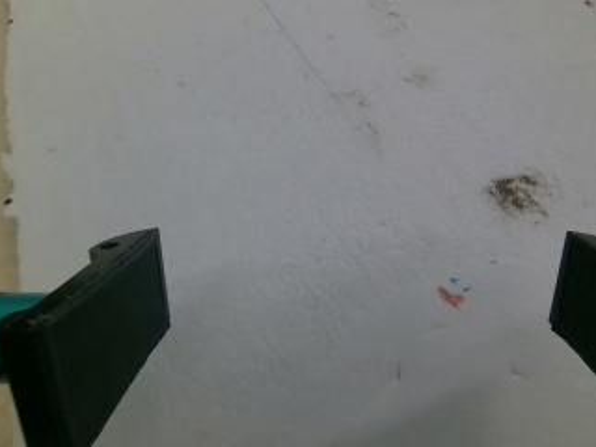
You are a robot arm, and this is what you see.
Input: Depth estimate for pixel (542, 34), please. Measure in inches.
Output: 8.2 in
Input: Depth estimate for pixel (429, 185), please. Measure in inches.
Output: 6.2 in
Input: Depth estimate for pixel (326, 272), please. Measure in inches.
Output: 5.5 in
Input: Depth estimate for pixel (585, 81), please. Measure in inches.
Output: 7.4 in
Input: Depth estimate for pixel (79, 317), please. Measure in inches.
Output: 2.5 in
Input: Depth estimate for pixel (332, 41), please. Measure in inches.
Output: 8.2 in
